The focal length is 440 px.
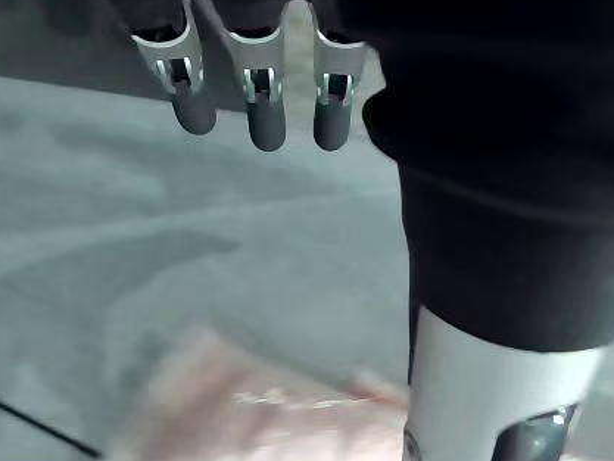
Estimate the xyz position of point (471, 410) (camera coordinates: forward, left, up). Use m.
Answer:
(0.076, -0.028, -0.031)

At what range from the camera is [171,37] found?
133 mm

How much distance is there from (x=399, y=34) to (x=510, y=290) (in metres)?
0.038

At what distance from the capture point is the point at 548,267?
0.187 feet

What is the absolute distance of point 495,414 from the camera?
0.073 m

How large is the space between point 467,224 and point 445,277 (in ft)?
0.039

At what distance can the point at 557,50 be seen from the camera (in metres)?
0.044

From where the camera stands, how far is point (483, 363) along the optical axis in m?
0.069

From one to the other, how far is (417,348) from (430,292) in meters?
0.017

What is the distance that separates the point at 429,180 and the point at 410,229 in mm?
15

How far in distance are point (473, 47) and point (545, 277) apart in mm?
32

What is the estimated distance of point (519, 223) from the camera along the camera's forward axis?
0.177ft

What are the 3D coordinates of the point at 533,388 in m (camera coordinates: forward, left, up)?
(0.067, -0.034, -0.024)

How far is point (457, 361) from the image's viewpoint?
7.4 centimetres

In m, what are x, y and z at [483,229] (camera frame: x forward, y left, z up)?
(0.057, -0.023, 0.000)

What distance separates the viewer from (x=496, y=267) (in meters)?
0.060

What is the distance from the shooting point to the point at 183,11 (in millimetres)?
120
